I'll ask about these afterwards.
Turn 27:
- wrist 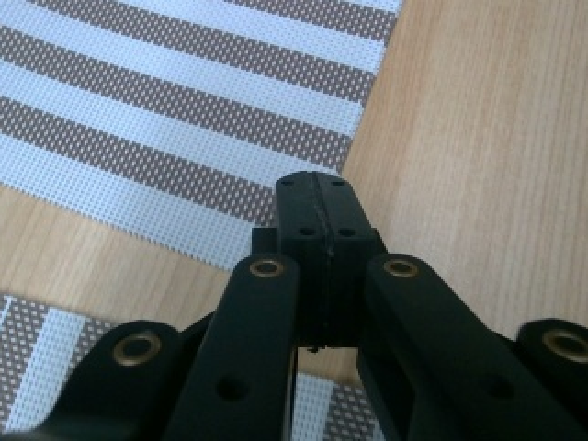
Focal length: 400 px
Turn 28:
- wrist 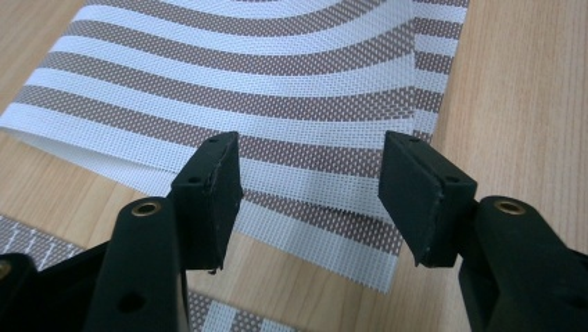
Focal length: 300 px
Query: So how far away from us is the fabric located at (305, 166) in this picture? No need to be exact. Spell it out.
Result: Fourteen centimetres.
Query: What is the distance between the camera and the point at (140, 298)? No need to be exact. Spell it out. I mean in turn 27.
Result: Eleven centimetres.
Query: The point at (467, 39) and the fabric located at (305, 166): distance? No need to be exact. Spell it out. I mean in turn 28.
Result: Eleven centimetres.
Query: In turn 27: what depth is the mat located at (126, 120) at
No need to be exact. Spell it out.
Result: Twelve centimetres.
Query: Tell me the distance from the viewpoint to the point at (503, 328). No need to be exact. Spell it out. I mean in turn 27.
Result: Ten centimetres.
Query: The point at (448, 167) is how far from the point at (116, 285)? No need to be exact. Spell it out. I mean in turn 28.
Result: Eight centimetres.
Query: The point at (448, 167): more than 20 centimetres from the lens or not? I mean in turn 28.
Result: No.
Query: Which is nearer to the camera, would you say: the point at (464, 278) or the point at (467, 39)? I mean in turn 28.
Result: The point at (464, 278).
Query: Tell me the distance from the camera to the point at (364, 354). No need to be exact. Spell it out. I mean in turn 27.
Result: Eight centimetres.
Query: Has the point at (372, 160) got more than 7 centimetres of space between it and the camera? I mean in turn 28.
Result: Yes.
